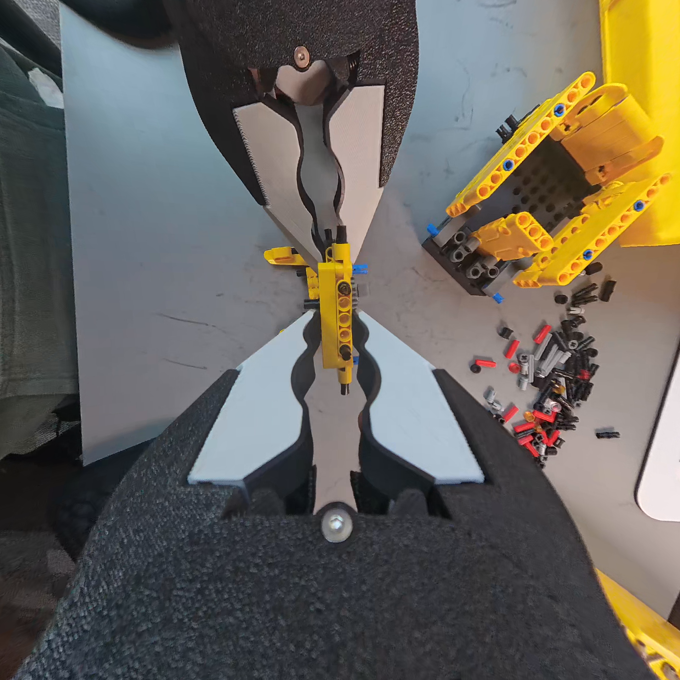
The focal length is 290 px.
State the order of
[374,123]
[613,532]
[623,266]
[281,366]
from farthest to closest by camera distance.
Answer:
[613,532]
[623,266]
[374,123]
[281,366]

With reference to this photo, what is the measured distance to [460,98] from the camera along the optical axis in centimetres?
19.9

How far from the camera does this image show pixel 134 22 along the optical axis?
183mm

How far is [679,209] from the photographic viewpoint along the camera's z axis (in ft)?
0.535

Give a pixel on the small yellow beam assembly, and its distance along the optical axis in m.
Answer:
(336, 312), 0.141 m

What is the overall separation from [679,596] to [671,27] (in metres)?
0.466

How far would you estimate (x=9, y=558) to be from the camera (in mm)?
1154

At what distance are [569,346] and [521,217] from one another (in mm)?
143

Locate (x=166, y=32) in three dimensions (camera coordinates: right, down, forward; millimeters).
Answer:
(-116, -206, 191)

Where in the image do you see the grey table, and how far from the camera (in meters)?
(147, 220), 0.216 meters

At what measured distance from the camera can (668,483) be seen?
0.253 metres

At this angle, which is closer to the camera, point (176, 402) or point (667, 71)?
point (667, 71)

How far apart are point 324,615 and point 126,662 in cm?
2.6

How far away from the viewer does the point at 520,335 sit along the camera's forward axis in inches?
9.14

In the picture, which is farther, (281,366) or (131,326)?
(131,326)

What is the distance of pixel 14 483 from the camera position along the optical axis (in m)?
0.331

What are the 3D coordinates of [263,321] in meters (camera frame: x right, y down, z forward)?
(-0.062, -0.015, 0.231)

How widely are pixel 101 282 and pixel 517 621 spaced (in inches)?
11.62

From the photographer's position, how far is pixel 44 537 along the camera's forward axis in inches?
44.92
